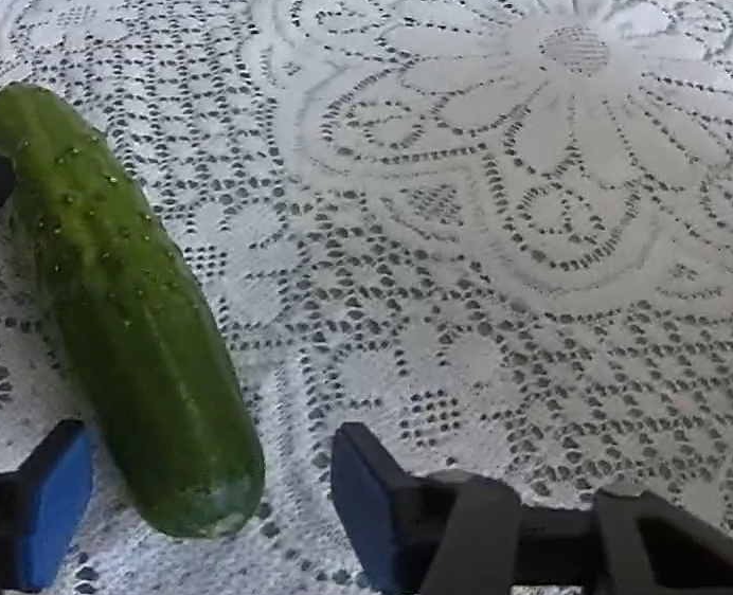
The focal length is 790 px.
Give me the difference in range between the point at (61, 7) and the point at (288, 465), the first being farther.
(A) 19.9cm
(B) 11.8cm
(C) 56.5cm
(D) 33.5cm
-> B
Check whether the distance from the camera to the point at (289, 308) exceeds 10cm.
(A) No
(B) Yes
-> B
Less than 9cm between the lens and the point at (683, 417)?
(A) Yes
(B) No
-> B
How far is the point at (347, 264) from the point at (288, 465)?
(A) 6.6cm
(B) 11.6cm
(C) 20.2cm
(D) 35.4cm
-> A
how far away is the point at (392, 551) from the point at (289, 308)
(A) 12.4cm
(B) 20.0cm
-> A
